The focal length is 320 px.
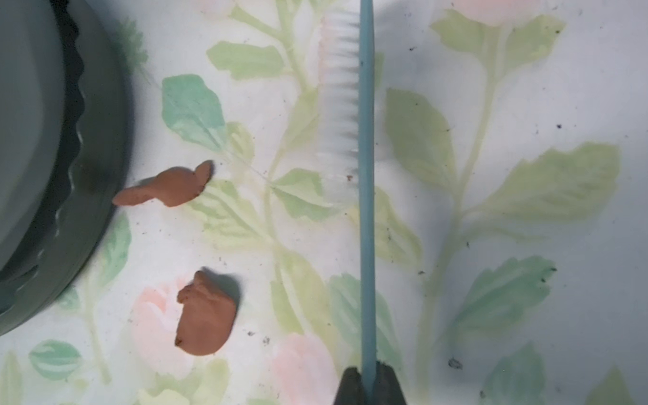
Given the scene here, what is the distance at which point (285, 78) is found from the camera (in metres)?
0.163

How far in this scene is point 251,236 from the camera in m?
0.161

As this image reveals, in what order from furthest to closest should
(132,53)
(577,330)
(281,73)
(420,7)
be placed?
(132,53) > (281,73) > (420,7) > (577,330)

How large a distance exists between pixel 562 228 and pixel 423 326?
66mm

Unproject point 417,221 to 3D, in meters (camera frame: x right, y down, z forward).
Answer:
(0.041, 0.008, 0.136)

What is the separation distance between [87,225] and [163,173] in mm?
44

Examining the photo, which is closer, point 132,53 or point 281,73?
point 281,73

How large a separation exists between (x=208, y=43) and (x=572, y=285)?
20.2 centimetres

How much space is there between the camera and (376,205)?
14.2cm

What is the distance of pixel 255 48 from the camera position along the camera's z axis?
0.559 feet

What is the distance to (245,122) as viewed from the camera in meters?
0.168

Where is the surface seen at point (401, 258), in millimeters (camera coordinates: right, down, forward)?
(34, 23, 137)

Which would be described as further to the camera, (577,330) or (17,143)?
(17,143)

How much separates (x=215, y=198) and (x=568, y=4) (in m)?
0.179

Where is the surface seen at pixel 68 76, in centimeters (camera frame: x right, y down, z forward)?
(-12.7, -5.9, 17.6)

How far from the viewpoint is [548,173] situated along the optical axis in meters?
0.119

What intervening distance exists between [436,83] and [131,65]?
0.172 m

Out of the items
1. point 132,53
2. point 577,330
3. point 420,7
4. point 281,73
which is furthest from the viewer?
point 132,53

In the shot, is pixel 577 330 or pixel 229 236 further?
pixel 229 236

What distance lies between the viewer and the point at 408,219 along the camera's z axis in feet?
0.449

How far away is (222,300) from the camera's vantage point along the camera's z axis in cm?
15.8

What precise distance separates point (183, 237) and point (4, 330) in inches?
3.72

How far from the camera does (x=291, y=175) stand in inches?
6.19
